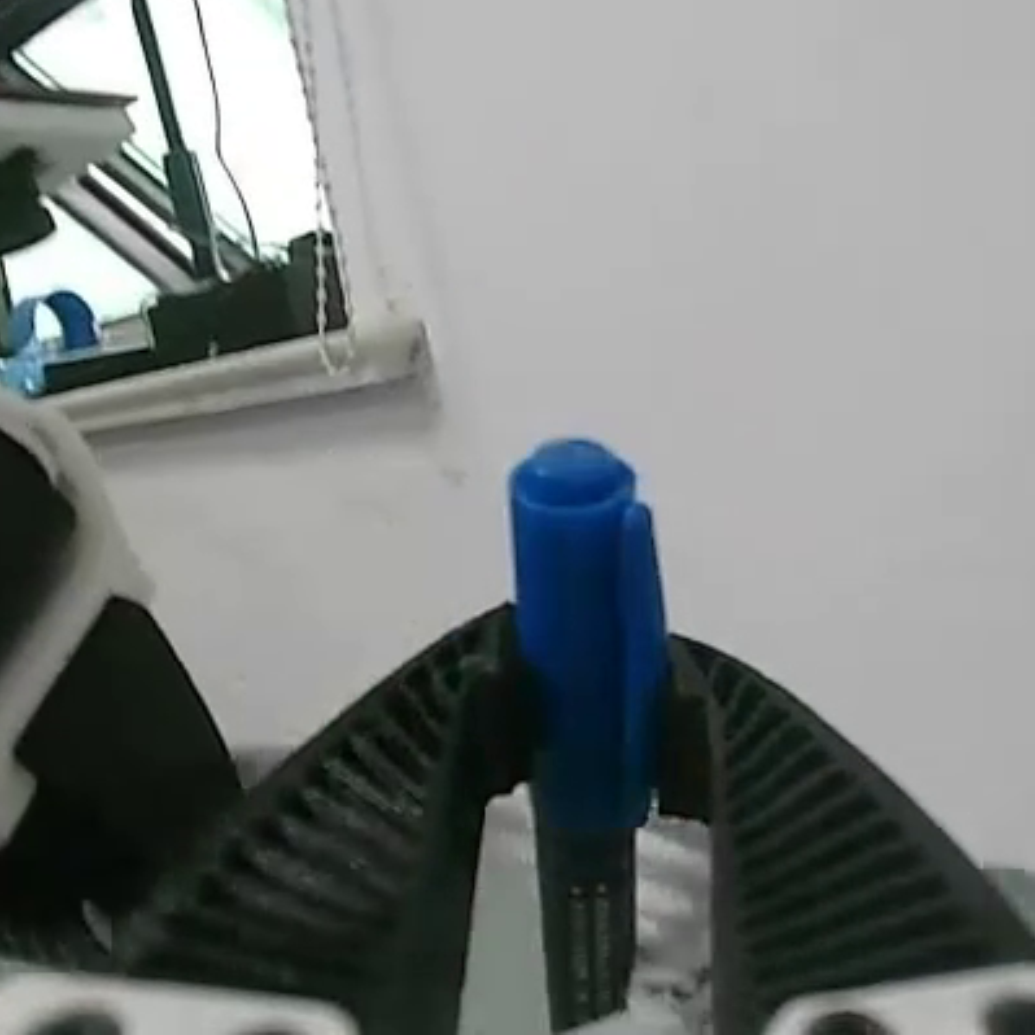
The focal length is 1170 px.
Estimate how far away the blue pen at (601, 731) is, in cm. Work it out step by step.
Physical span: about 1.2 cm
Edge pixels: (539, 737), (658, 726)
Span in the image = sqrt((658 - 539)^2 + (737 - 726)^2) = 120 px
Depth = focal length * physical span / span in the image = 1170 * 1.2 / 120 = 11.7 cm
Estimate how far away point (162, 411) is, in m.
0.748
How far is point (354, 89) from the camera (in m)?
0.636
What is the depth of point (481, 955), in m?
0.492
